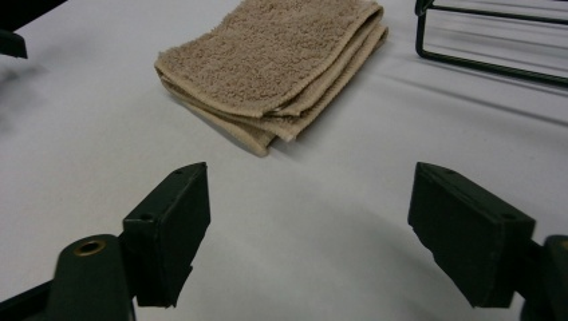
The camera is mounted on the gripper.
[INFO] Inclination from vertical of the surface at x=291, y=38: 87°
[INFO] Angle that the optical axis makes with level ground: 52°
